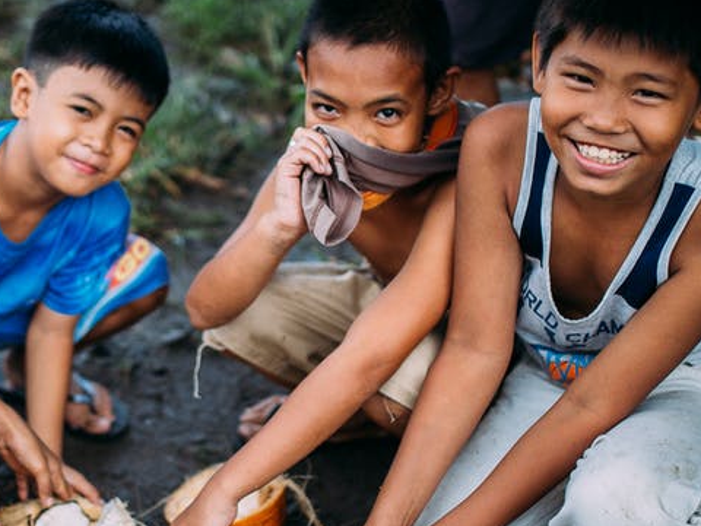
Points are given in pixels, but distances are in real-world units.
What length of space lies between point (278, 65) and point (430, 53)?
2115 mm

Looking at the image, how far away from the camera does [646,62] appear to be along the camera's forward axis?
2181mm

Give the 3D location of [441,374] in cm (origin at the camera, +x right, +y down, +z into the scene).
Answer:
(19, 24, 244)

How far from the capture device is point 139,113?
2635 mm

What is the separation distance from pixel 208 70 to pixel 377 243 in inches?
82.4

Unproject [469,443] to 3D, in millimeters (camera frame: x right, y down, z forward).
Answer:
(258, 400, 2554)

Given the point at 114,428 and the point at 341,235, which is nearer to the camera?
the point at 341,235

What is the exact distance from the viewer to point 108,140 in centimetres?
257

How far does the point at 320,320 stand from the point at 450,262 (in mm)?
493

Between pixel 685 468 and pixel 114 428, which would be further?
pixel 114 428

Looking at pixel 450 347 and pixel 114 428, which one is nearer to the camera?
pixel 450 347

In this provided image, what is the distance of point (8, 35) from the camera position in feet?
15.3

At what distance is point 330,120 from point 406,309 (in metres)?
0.45

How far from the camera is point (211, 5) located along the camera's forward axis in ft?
15.7

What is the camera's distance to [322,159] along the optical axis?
7.74 feet

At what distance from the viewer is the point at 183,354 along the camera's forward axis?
3388 millimetres

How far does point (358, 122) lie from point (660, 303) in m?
0.72

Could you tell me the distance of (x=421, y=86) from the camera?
2524 mm

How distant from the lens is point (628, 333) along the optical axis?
2285 mm

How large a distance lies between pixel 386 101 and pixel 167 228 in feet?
4.98

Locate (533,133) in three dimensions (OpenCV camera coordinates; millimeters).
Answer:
(369, -264, 2424)
